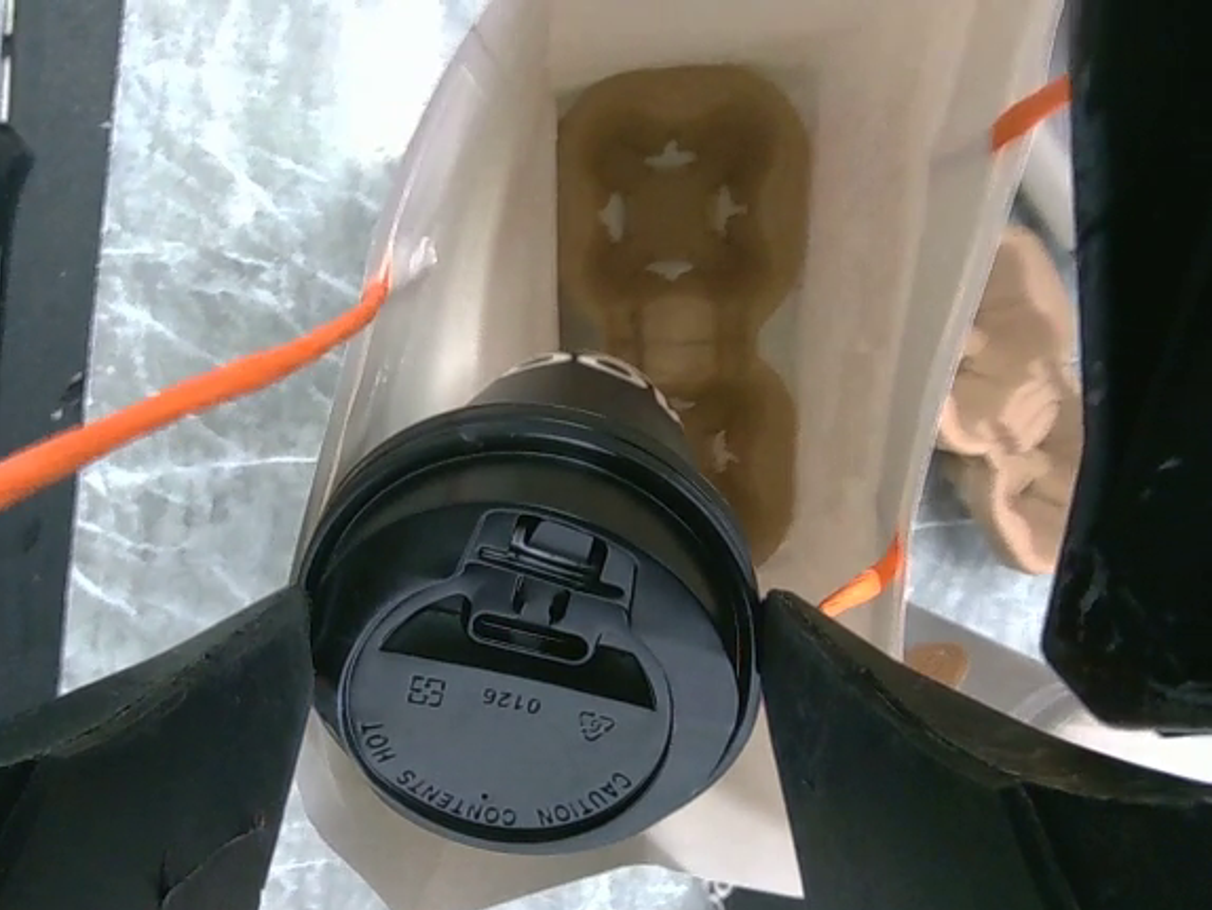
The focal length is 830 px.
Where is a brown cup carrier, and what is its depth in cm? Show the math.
Location: (1010, 427)
Endpoints: (990, 536), (1047, 252)
Span in pixels = √((1047 − 990)² + (536 − 252)²) = 290 px
Actual span ≈ 15.6 cm
Distance from the camera = focal length × actual span / span in pixels = 830 × 15.6 / 290 = 44.6 cm
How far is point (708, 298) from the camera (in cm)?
35.9
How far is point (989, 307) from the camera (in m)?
0.461
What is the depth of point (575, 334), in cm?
36.7
